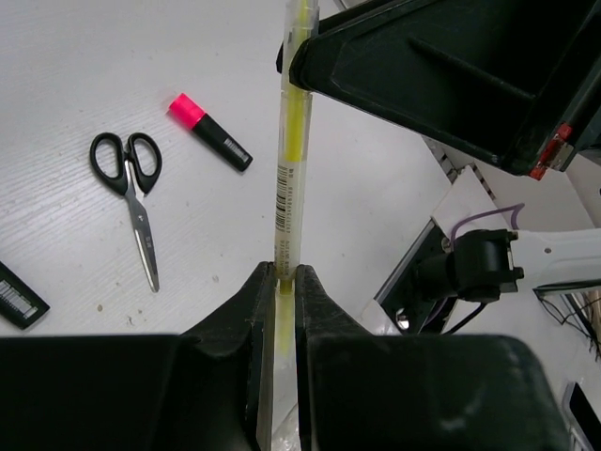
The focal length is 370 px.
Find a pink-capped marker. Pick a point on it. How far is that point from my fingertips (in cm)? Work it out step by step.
Where the fingertips would meet: pixel (288, 270), depth ~ 14.9 cm
Pink-capped marker: pixel (186, 112), depth ~ 39.4 cm
Ahead = object depth - fingertip depth = 39.4 - 14.9 = 24.5 cm
Right of the fingertips ~ -12.0 cm
Down from the fingertips ~ -14.4 cm
Total distance = sqrt(ahead**2 + right**2 + down**2) = sqrt(24.5**2 + (-12.0)**2 + (-14.4)**2) = 30.8 cm
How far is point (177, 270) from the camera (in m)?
0.36
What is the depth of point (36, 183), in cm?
31.1
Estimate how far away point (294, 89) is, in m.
0.11
